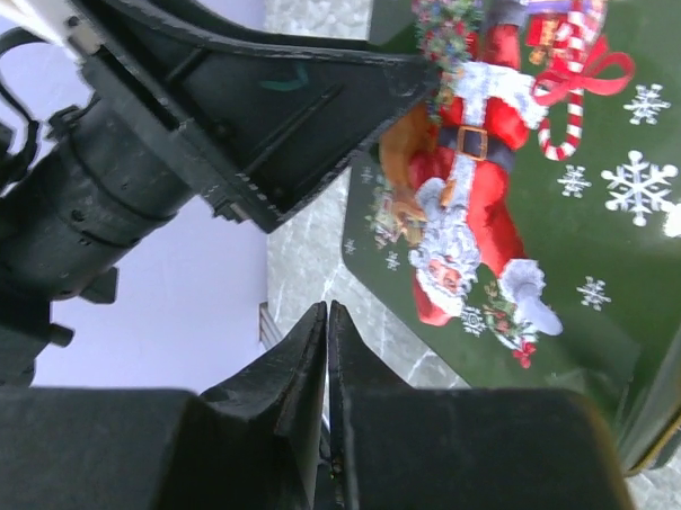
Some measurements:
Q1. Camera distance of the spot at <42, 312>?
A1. 0.213m.

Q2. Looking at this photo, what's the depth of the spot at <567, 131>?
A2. 0.118m.

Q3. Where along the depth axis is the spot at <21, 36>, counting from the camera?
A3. 0.167m.

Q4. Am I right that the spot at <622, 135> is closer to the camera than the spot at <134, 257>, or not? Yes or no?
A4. Yes.

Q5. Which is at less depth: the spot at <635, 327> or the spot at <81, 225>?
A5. The spot at <635, 327>.

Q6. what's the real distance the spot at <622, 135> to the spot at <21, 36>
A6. 0.206m.

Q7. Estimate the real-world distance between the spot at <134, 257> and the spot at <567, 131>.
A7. 0.546m.

